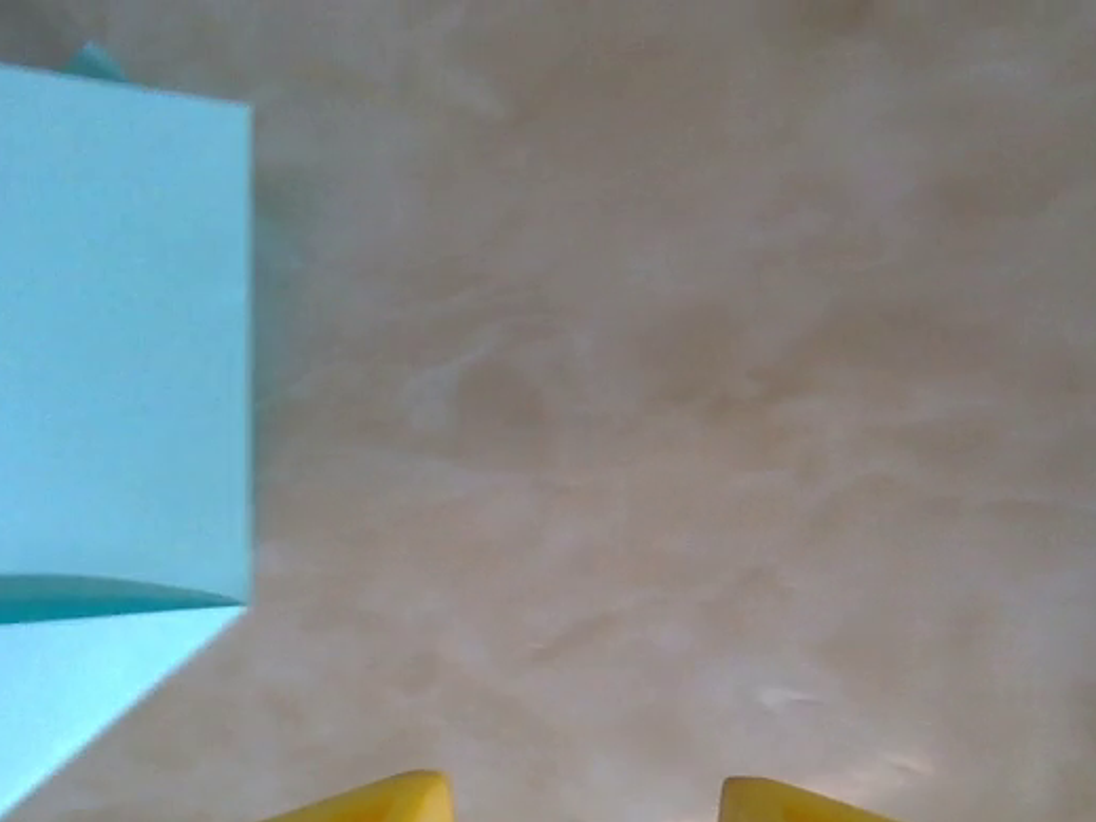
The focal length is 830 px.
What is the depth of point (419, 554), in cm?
18.2
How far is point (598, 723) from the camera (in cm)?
18.8
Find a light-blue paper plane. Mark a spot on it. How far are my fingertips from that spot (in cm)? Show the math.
Where the fingertips would meet: pixel (586, 815), depth ≈ 9.4 cm
Light-blue paper plane: pixel (83, 208), depth ≈ 14.8 cm
Forward = object depth − fingertip depth = 14.8 − 9.4 = 5.4 cm
Right of the fingertips ≈ -9.0 cm
Down from the fingertips ≈ -8.9 cm
Distance = √(forward² + right² + down²) = √(5.4² + (-9.0)² + (-8.9)²) = 13.8 cm
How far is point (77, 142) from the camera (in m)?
0.143
